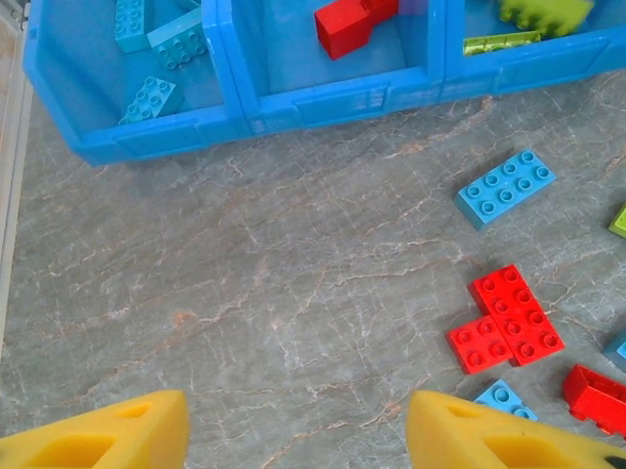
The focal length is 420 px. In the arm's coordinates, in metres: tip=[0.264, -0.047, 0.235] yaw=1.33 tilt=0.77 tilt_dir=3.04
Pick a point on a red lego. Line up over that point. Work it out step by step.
Red lego: pixel (595, 397)
Going straight down, the gripper lands at: (342, 395)
Gap right in the image ≈ 0.153 m
Gap up in the image ≈ -0.002 m
Image right, in the arm's axes = (cos(yaw), sin(yaw)) = (cos(1.33), sin(1.33)) = (0.238, 0.971)
Image up, in the arm's axes = (-sin(yaw), cos(yaw)) = (-0.971, 0.238)
Move = gap right × image right + gap up × image up = 0.153 × (0.238, 0.971) + (-0.002) × (-0.971, 0.238) = (0.038, 0.148) m
Goal = tip + move = (0.264, -0.047) + (0.038, 0.148) = (0.302, 0.101) m
Distance to move = √(0.038² + 0.148²) = 0.153 m
Already lined up (within 0.02 m)? 0.153 ≥ 0.02, so no
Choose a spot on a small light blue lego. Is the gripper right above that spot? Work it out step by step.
Small light blue lego: pixel (522, 177)
Going straight down, the gripper lands at: (342, 395)
Gap right in the image ≈ 0.141 m
Gap up in the image ≈ 0.155 m
Image right, in the arm's axes = (cos(yaw), sin(yaw)) = (cos(1.33), sin(1.33)) = (0.238, 0.971)
Image up, in the arm's axes = (-sin(yaw), cos(yaw)) = (-0.971, 0.238)
Move = gap right × image right + gap up × image up = 0.141 × (0.238, 0.971) + 0.155 × (-0.971, 0.238) = (-0.117, 0.174) m
Goal = tip + move = (0.264, -0.047) + (-0.117, 0.174) = (0.147, 0.127) m
Distance to move = √((-0.117)² + 0.174²) = 0.210 m
Lined up (within 0.02 m)? 0.210 ≥ 0.02, so no
